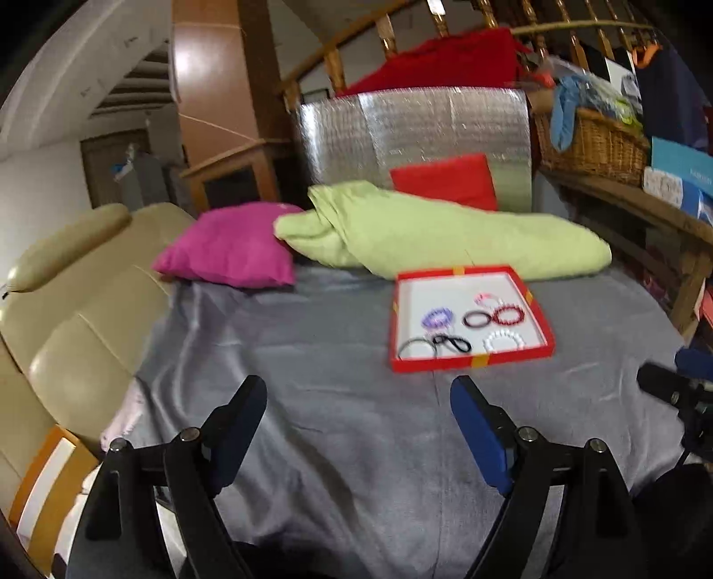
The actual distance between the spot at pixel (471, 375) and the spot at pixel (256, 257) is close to 55.3cm.
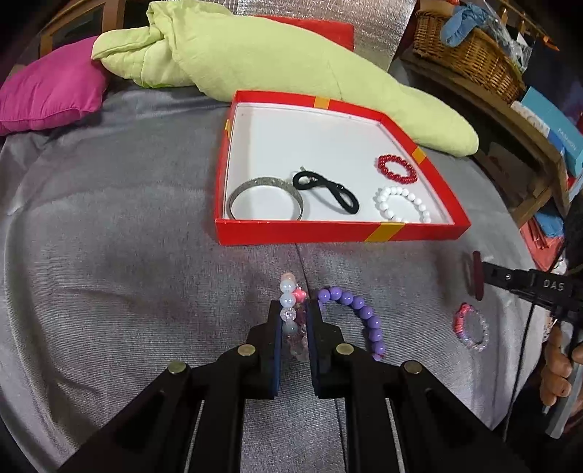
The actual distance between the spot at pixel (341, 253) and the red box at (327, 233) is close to 2.1cm.
